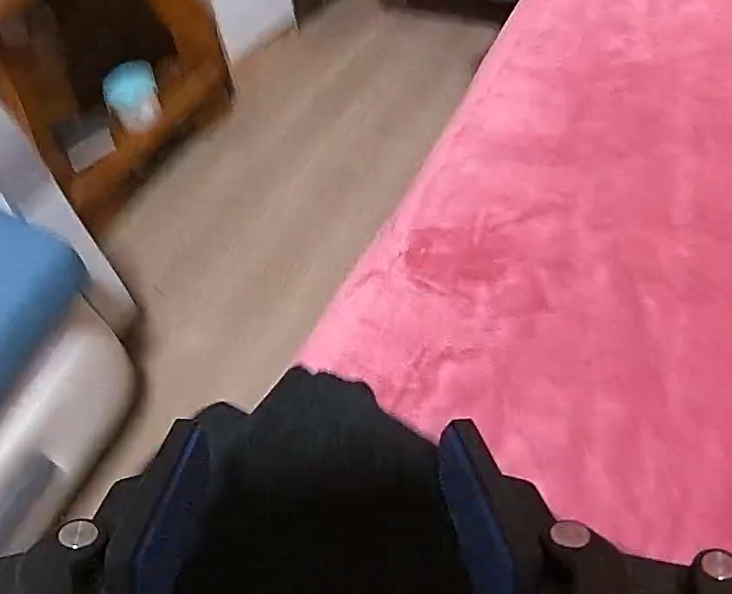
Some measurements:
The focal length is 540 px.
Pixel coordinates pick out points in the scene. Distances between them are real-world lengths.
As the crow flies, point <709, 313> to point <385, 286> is 6.4 in.
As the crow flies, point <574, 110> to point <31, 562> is 14.2 in.
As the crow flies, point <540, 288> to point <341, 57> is 48.4 in.
